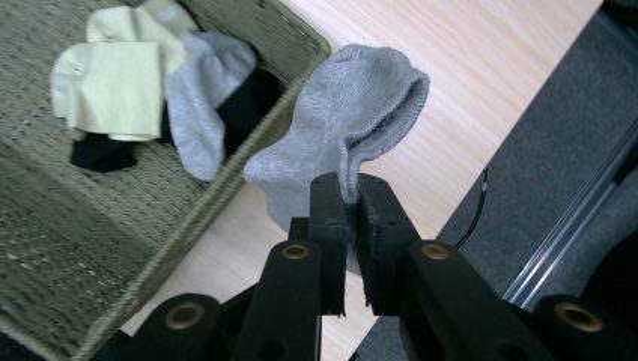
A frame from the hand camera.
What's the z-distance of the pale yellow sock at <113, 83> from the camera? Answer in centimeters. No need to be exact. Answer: 27
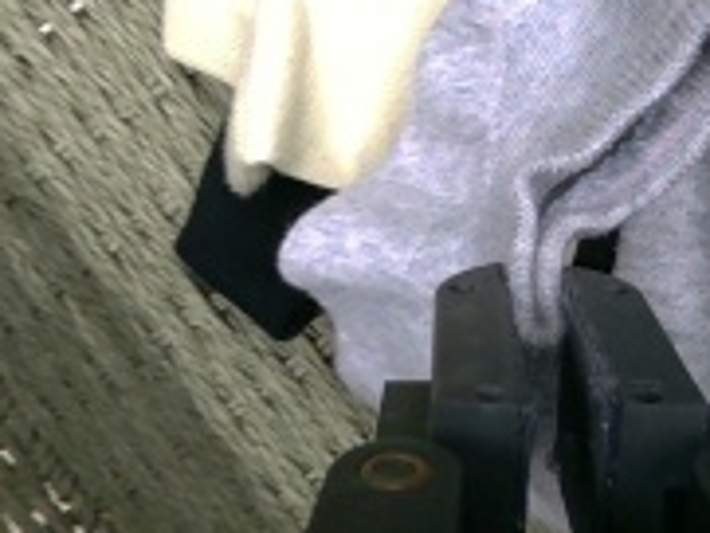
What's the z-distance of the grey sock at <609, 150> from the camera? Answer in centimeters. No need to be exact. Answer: 12
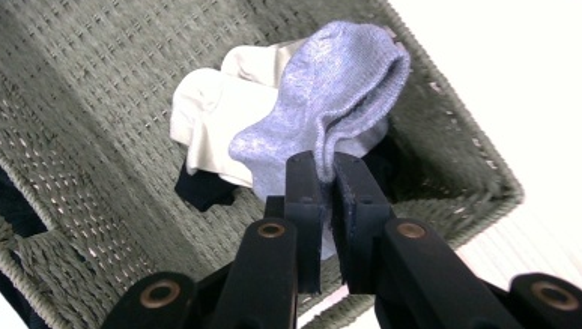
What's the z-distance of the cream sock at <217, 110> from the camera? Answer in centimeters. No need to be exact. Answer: 26
